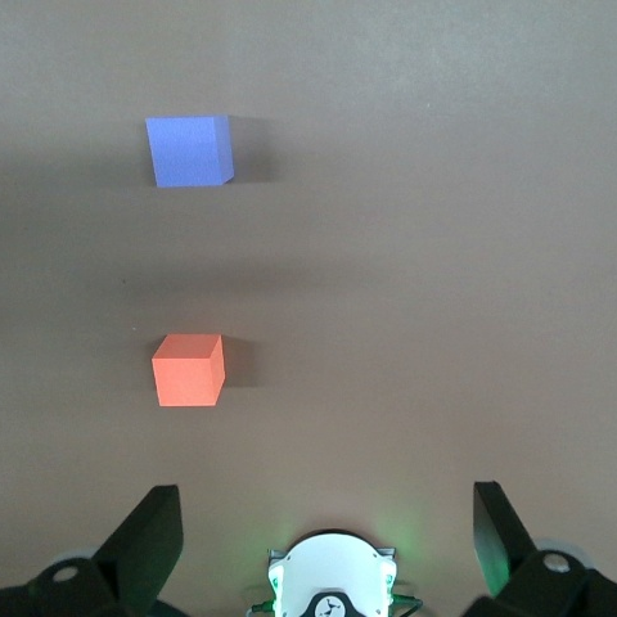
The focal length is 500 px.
Straight-line distance, gripper fingertips to the blue block located at <190, 147> (cm)?

37.3

How far are the pincers' tips from the orange block located at <190, 373> (cm)?

40.7

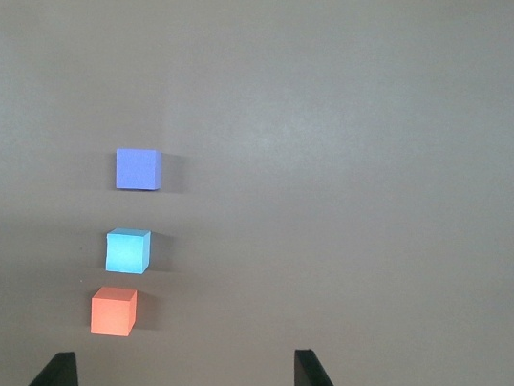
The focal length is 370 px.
Straight-line distance, gripper fingertips to the blue block located at <139, 166> (cm)?

43.4

